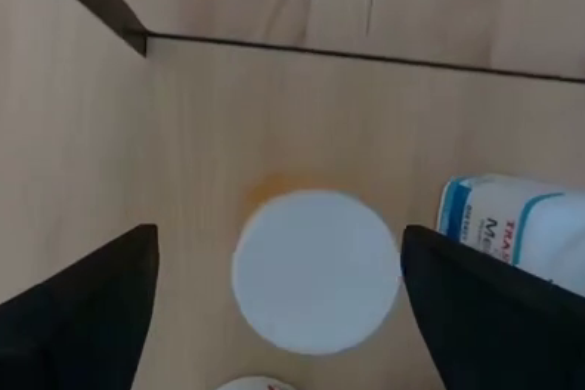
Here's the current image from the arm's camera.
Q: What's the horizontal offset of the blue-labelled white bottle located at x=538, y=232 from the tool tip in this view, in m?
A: right by 0.073
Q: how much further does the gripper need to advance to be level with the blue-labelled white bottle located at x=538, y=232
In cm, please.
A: 2.4
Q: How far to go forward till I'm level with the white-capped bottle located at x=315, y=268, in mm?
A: 15
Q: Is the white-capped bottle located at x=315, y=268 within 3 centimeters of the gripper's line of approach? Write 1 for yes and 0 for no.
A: 1
